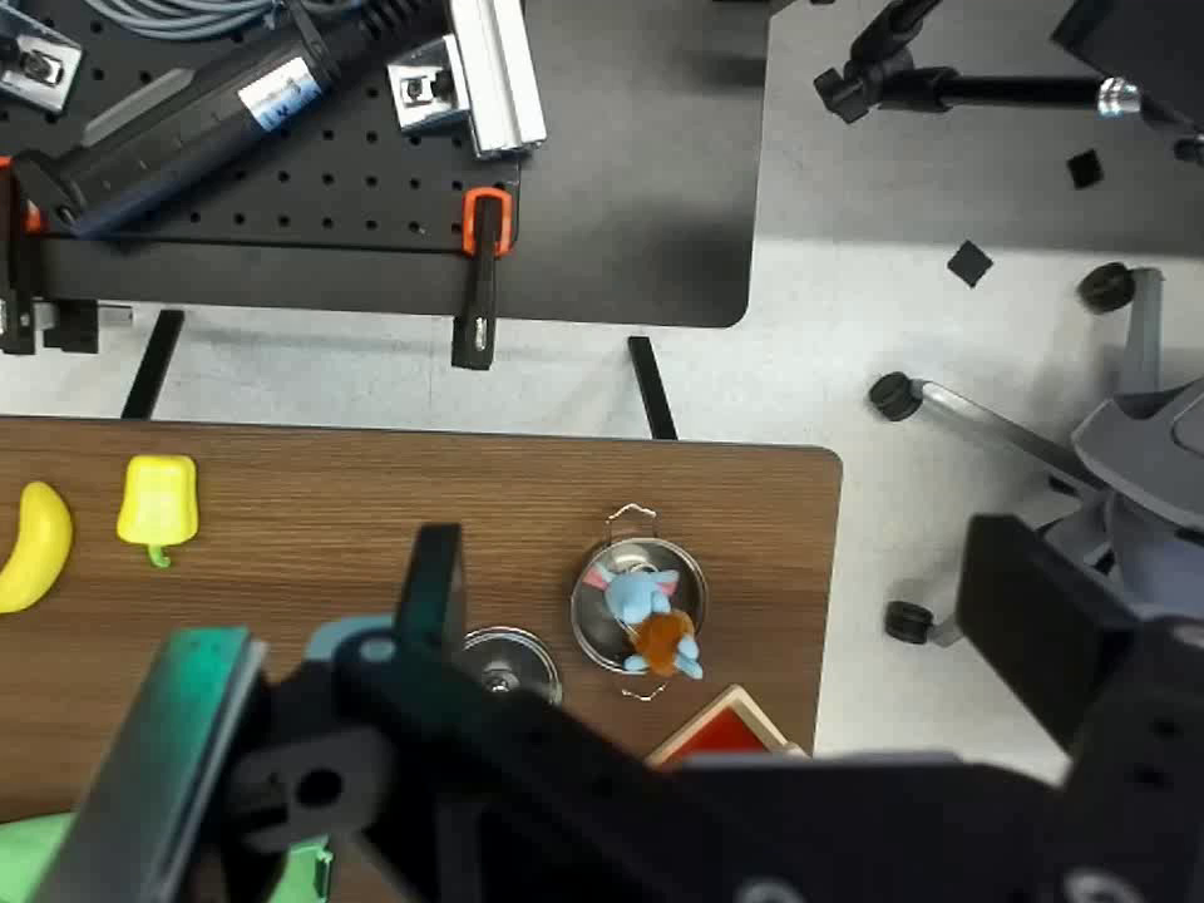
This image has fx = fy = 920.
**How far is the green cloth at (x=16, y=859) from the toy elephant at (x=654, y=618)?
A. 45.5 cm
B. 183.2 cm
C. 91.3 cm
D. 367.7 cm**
A. 45.5 cm

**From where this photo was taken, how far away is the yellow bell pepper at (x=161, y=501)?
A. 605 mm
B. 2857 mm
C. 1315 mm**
A. 605 mm

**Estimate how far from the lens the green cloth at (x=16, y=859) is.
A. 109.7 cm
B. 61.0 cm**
B. 61.0 cm

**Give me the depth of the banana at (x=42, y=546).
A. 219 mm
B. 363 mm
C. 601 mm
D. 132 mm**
C. 601 mm

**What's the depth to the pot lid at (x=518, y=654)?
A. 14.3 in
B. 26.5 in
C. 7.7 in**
B. 26.5 in

